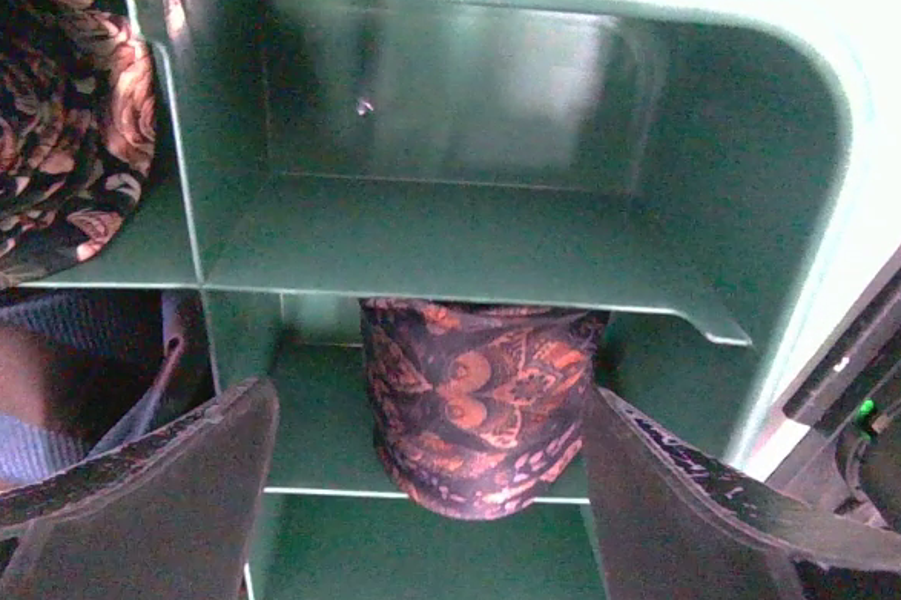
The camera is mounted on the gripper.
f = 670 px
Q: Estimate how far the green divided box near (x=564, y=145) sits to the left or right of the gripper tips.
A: Probably 3.7 cm right.
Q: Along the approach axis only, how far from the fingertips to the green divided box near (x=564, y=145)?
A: About 8.0 cm.
